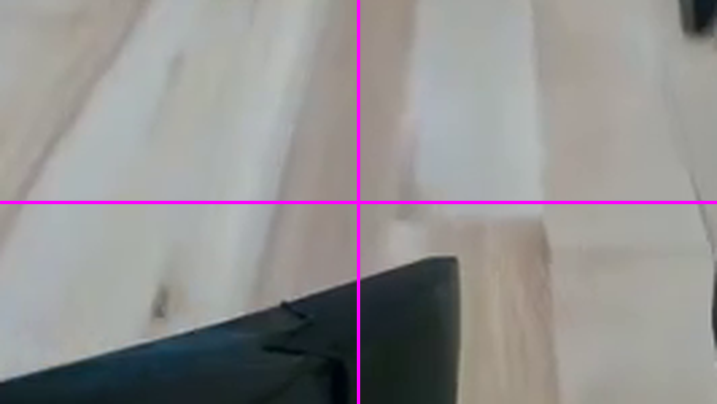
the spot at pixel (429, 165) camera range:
0.27 m
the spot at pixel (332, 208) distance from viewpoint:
0.26 m
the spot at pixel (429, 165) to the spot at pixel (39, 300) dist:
0.11 m
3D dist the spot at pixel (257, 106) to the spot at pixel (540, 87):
0.10 m
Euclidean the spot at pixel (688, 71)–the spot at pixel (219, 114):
0.16 m
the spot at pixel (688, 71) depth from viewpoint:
0.29 m
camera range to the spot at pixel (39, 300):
0.25 m
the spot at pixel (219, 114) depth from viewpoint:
0.30 m
